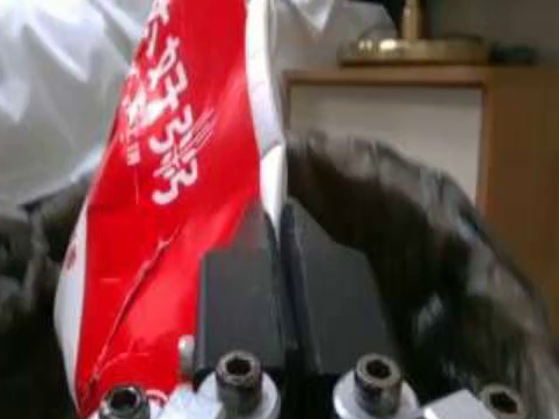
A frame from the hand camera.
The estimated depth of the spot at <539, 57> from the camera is 91.3 cm.
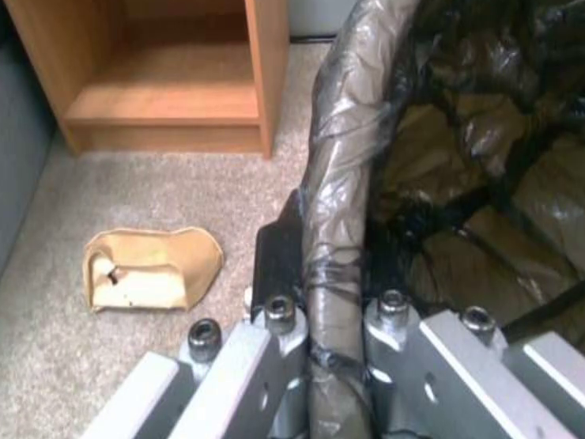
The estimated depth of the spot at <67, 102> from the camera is 73.2 cm.
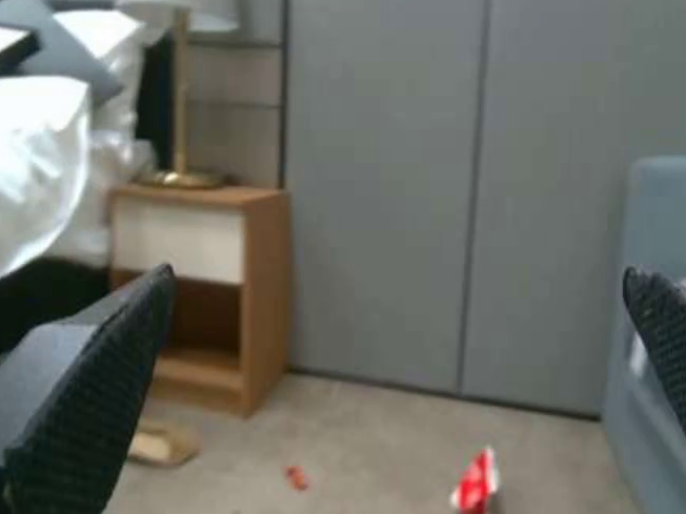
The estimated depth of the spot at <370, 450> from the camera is 131.3 cm.
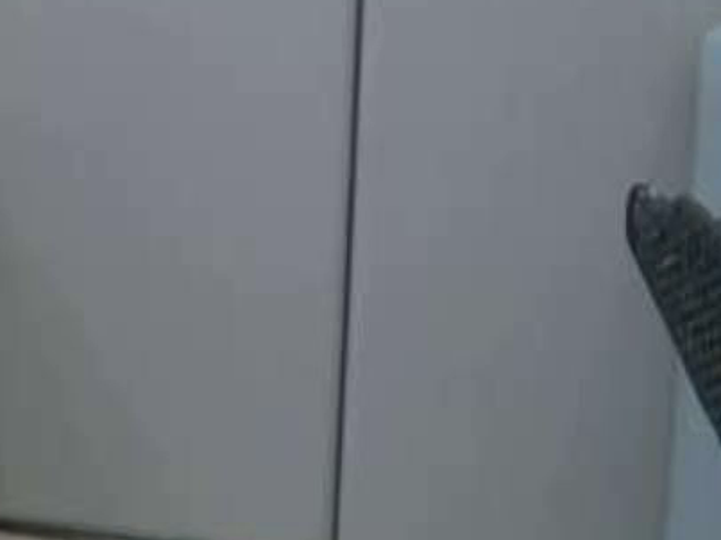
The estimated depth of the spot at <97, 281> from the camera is 118.7 cm.
